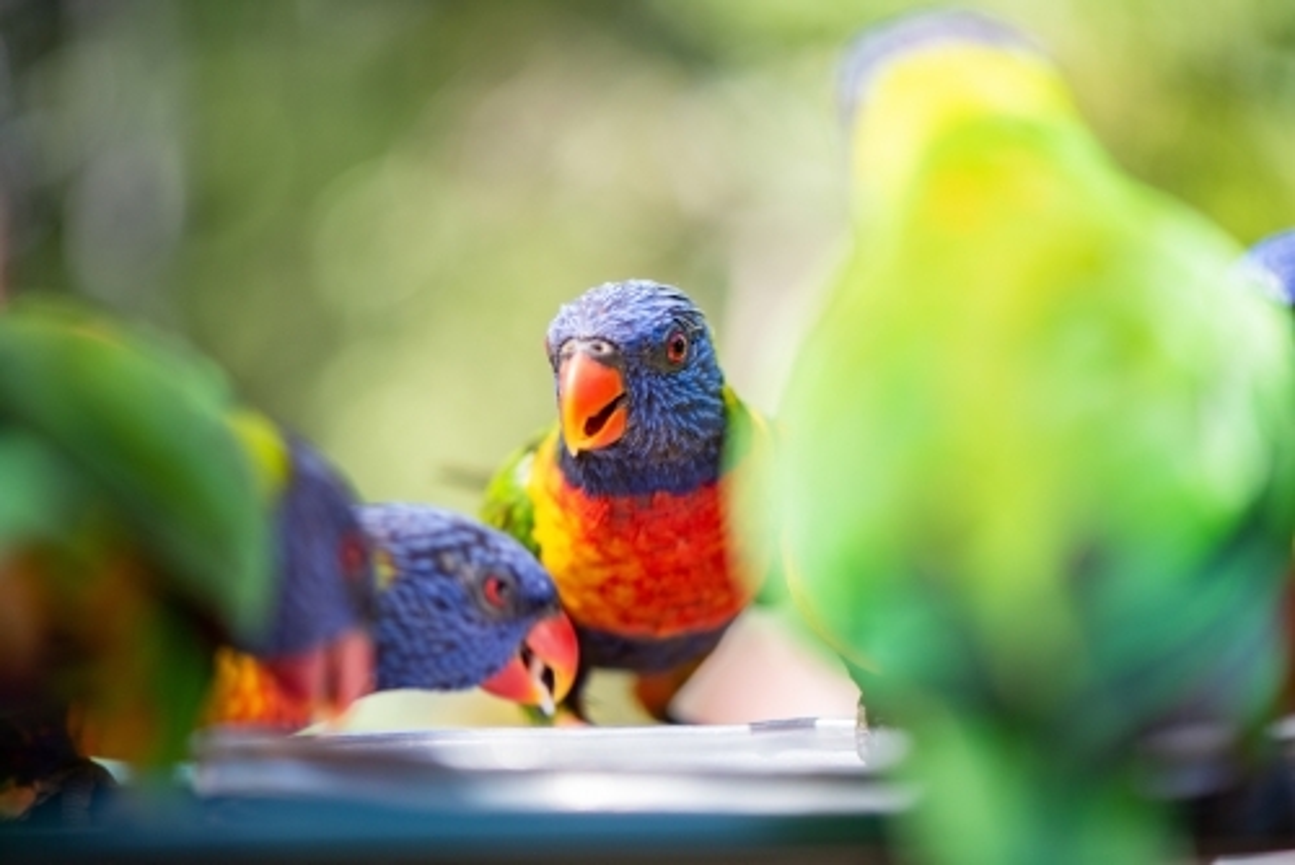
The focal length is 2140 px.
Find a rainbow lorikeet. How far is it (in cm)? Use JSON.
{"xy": [633, 488], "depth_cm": 74.5}
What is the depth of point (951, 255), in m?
0.650
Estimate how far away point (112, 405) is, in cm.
63.6
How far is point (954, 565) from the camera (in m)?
0.589
